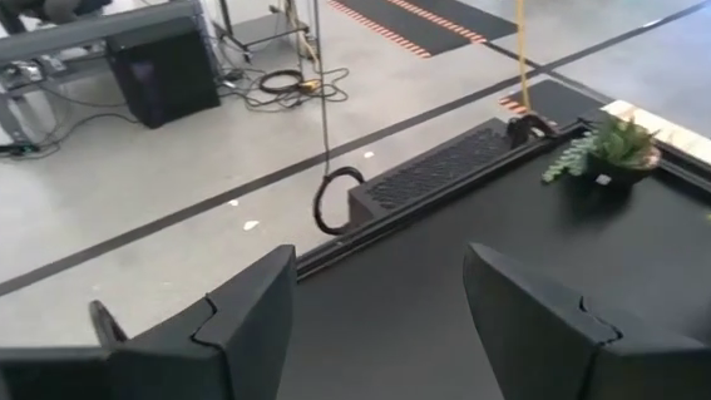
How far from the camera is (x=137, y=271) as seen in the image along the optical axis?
1607mm

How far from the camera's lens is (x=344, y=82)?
2.723 metres

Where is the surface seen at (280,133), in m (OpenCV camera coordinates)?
(-0.428, -0.378, 2.294)

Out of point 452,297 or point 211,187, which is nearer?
point 452,297

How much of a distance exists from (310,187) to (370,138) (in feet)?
1.657

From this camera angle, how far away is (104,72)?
2.546 metres

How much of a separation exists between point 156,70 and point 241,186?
34.40 inches

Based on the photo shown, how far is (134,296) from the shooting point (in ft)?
4.986

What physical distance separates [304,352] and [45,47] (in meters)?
2.433

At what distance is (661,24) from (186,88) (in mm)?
3722

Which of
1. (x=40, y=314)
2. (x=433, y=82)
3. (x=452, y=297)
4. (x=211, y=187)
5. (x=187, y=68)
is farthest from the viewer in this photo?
(x=433, y=82)

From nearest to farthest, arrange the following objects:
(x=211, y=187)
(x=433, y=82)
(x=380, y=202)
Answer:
1. (x=380, y=202)
2. (x=211, y=187)
3. (x=433, y=82)

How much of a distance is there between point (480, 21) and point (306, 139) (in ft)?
6.983

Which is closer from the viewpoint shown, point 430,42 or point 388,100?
point 388,100

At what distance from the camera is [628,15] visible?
3474mm

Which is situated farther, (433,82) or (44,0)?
(433,82)

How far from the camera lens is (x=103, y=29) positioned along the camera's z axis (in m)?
2.111

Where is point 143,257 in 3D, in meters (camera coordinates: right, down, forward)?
(-0.882, 0.240, 1.662)

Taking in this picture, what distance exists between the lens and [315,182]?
6.498 feet

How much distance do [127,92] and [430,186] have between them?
6.374ft

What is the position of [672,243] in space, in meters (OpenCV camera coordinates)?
(0.457, 0.063, 0.591)

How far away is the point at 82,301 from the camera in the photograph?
1.510 metres

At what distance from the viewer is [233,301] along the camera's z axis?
0.072 metres
